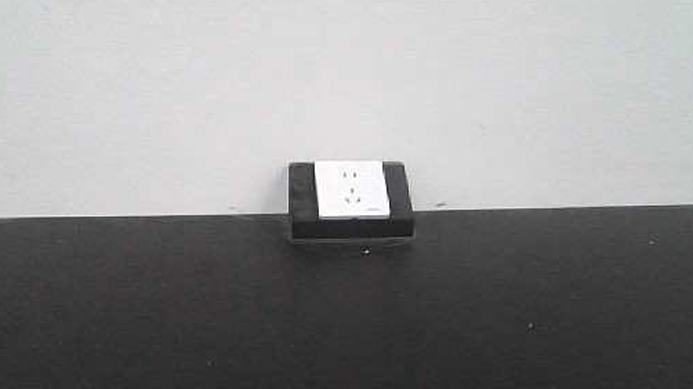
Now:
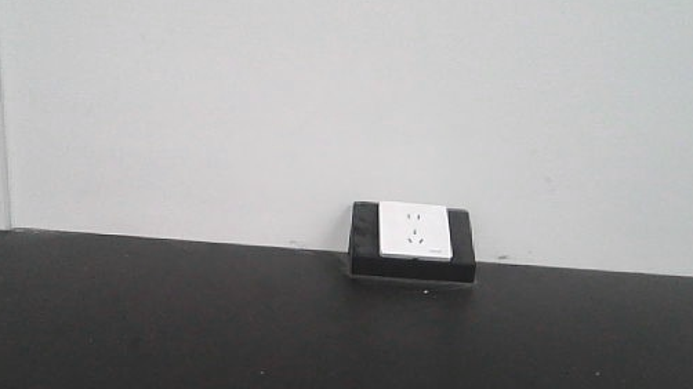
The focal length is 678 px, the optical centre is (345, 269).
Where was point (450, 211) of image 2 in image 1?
[386, 165]
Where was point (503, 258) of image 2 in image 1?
[440, 205]
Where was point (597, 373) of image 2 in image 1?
[531, 323]
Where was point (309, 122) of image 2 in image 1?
[235, 86]
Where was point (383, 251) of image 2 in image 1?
[322, 214]
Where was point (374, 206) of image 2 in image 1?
[310, 166]
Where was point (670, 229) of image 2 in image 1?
[597, 163]
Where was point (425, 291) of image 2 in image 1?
[367, 251]
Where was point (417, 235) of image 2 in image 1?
[355, 194]
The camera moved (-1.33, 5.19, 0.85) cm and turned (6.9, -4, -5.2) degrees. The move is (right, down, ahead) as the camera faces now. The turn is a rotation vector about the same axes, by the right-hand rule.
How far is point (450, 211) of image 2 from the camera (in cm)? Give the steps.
In image 1: (386, 165)
Lens distortion: small
Without the rotation = (386, 165) rotated by (-6.9, 4, 5.2) degrees = (439, 253)
Disparity in y = 253 - 211 = 42 px
Pixels from centre = 253 - 269 = -16 px
Depth = (focal length × move down - pixels from centre × move ahead) / disparity = (678 × 5.19 - (-16) × 0.85) / 42 = (3518.82 - (-13.6)) / 42 = 3532.42 / 42 = 84.1 cm
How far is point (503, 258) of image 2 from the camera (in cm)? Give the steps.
In image 1: (440, 205)
Lens distortion: small
Without the rotation = (440, 205) rotated by (-6.9, 4, 5.2) degrees = (490, 298)
Disparity in y = 298 - 258 = 40 px
Pixels from centre = 298 - 269 = 29 px
Depth = (focal length × move down - pixels from centre × move ahead) / disparity = (678 × 5.19 - 29 × 0.85) / 40 = (3518.82 - 24.65) / 40 = 3494.17 / 40 = 87.4 cm
